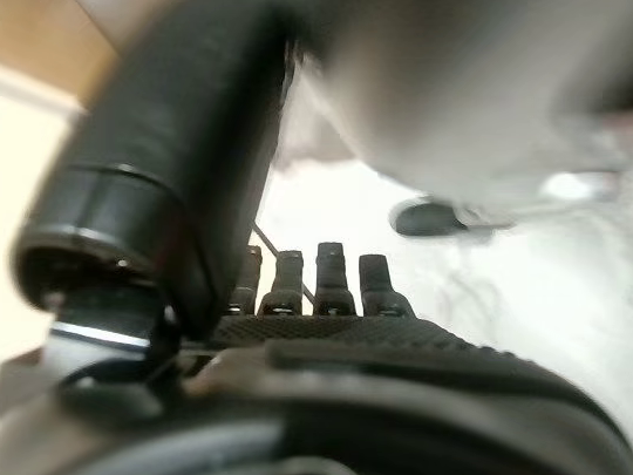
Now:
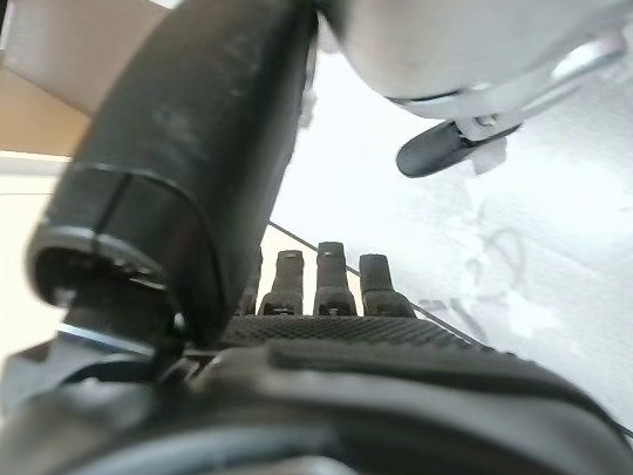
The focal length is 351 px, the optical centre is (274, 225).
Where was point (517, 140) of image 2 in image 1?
[506, 235]
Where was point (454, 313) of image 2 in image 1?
hidden
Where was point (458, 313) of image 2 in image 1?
hidden
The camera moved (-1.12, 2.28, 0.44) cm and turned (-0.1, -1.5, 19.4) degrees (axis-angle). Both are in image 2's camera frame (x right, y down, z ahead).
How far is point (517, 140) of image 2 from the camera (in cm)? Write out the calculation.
Match in image 1: (506, 235)
Lens distortion: small
Without the rotation = (506, 235) rotated by (0.1, 1.5, -19.4) degrees = (509, 154)
Parallax in y = 154 − 140 = 14 px
Pixels from centre = 154 − 225 = -71 px
Depth = (focal length × move down − pixels from centre × move ahead) / parallax = (351 × 2.28 − (-71) × 0.44) / 14 = (800.28 − (-31.24)) / 14 = 831.52 / 14 = 59.4 cm
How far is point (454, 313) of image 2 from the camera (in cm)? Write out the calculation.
Match in image 1: hidden, so can't triangulate
Depth by eye ≈ 67.9 cm
